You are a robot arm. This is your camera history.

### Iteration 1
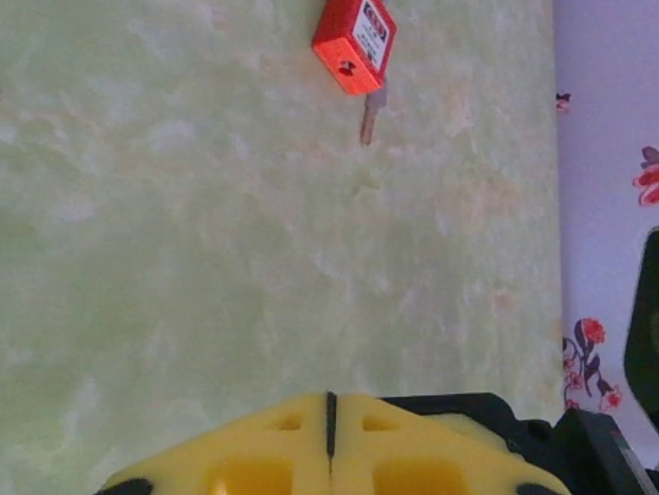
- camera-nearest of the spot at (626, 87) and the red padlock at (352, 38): The red padlock at (352, 38).

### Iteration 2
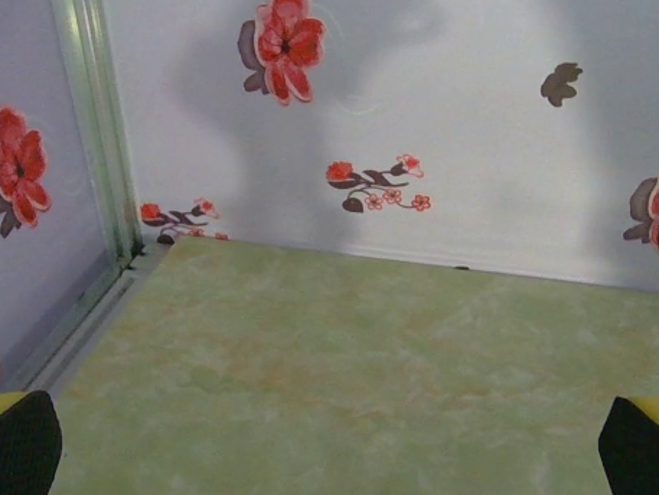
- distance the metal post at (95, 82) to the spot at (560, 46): 46.4cm.
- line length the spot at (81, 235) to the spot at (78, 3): 24.8cm.
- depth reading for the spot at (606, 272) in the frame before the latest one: 67.3cm.
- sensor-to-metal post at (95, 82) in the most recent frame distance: 58.6cm.
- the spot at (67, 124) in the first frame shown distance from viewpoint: 16.9cm.
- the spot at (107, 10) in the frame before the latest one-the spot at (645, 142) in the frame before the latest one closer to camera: The spot at (107, 10) in the frame before the latest one.
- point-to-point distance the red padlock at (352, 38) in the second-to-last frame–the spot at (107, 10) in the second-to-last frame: 12.3cm.
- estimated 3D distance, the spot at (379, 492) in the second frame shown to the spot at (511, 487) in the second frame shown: 9.7cm.
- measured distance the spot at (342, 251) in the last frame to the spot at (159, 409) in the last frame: 27.9cm.
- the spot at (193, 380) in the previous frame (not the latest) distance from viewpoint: 20.7cm.
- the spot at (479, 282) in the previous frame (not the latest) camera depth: 44.1cm.
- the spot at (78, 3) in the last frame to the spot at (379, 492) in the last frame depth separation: 12.0cm.
